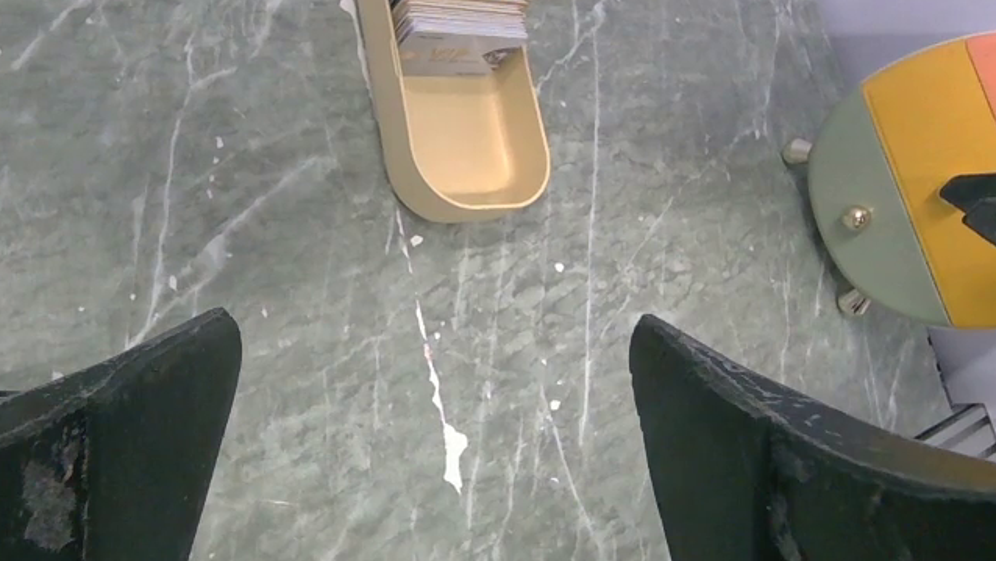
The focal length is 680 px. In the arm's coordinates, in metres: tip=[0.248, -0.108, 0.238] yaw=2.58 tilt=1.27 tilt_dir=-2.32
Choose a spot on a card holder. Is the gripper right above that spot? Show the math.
Card holder: at (467, 158)
Spot straight below the gripper: (206, 401)
Error right in the image ~ 0.146 m
Error up in the image ~ 0.168 m
Image right, in the arm's axes = (cos(yaw), sin(yaw)) = (cos(2.58), sin(2.58)) = (-0.846, 0.533)
Image up, in the arm's axes = (-sin(yaw), cos(yaw)) = (-0.533, -0.846)
Move = error right * image right + error up * image up = 0.146 * (-0.846, 0.533) + 0.168 * (-0.533, -0.846) = (-0.213, -0.064) m
Goal = tip + move = (0.248, -0.108) + (-0.213, -0.064) = (0.035, -0.172) m
Length of the move = sqrt((-0.213)**2 + (-0.064)**2) = 0.222 m
Lined up (within 0.02 m)? 0.222 >= 0.02, so no
